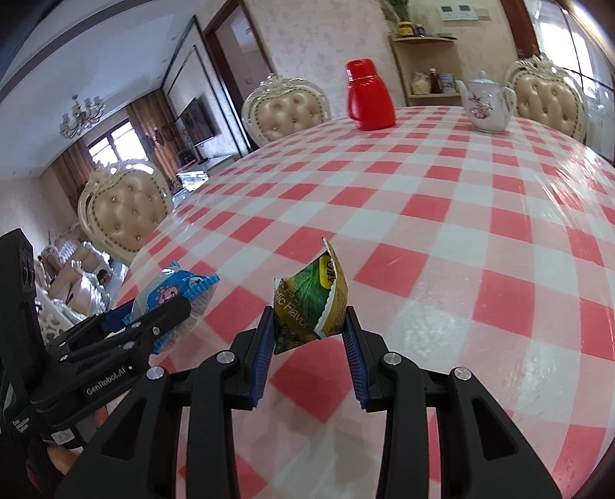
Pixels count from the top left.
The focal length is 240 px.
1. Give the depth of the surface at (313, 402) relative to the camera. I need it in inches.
Looks like 5.4in.
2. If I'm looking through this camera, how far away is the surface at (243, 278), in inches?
Close to 10.4in.
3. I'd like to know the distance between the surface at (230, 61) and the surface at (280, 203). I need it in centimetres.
I get 277.9cm.
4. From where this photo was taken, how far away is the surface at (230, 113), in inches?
It's 93.3in away.
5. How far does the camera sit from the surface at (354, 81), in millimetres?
The surface at (354, 81) sits about 558mm away.
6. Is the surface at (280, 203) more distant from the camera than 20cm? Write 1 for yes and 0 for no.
1
